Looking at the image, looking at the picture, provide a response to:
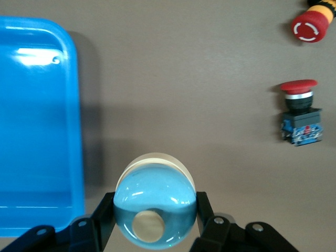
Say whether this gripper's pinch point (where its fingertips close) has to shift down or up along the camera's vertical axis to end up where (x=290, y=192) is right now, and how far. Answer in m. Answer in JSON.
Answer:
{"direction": "down", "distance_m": 0.037}

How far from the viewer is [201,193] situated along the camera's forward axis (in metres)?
0.149

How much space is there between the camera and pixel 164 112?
0.266 metres

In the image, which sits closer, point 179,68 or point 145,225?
point 145,225

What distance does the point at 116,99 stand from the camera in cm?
26.0

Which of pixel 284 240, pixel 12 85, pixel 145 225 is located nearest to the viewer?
pixel 284 240

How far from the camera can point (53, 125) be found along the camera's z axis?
26.2 centimetres

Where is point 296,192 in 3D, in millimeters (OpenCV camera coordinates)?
(188, 98, 297)

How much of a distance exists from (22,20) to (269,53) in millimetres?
284

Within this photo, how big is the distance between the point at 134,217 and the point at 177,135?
0.162 metres

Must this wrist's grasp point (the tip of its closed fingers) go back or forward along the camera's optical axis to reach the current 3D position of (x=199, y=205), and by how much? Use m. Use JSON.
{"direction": "back", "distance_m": 0.031}

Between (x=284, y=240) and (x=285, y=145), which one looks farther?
(x=285, y=145)

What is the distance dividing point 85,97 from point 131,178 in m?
0.167

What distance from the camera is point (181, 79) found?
0.848 ft

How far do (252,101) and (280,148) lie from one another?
0.263 ft

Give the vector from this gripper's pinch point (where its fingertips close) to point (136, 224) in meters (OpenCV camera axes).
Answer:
(-0.009, -0.002, -0.045)

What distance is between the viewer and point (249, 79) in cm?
26.1

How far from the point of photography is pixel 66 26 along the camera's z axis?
0.241 meters

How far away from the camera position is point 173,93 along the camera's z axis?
26.1 cm

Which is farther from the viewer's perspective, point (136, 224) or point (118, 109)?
point (118, 109)

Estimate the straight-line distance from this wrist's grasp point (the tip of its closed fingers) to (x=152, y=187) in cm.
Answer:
4.4

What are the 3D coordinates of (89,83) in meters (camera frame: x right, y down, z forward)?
(-0.100, -0.055, 0.255)

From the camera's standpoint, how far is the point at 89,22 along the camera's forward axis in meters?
0.241

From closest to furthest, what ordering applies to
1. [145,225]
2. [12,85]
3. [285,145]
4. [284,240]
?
[284,240] → [145,225] → [12,85] → [285,145]

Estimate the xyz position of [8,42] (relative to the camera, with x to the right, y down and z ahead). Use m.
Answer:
(-0.190, -0.100, 0.238)

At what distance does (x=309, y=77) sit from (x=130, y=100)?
0.236m

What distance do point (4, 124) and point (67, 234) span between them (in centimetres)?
22.5
